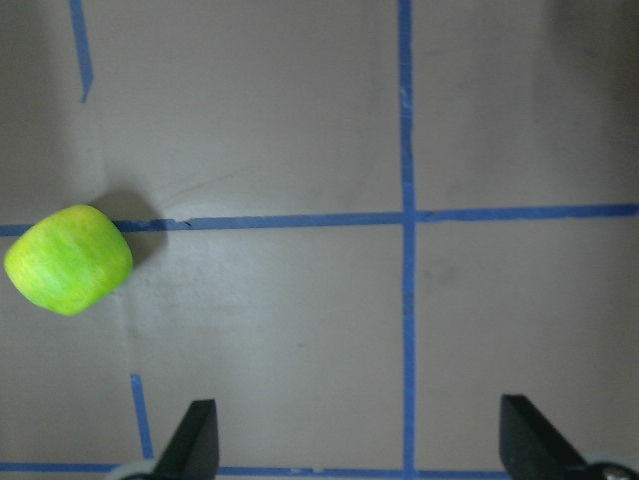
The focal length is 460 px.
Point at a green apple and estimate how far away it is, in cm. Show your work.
Location: (72, 259)
Edge pixels: (42, 221), (95, 301)
Apparent size = sqrt((95 - 42)^2 + (301 - 221)^2) = 96 px
Physical size: about 6.8 cm
Depth = focal length * physical size / apparent size = 460 * 6.8 / 96 = 32.6 cm
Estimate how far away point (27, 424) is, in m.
0.442
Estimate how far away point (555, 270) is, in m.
0.369
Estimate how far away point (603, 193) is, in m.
0.351
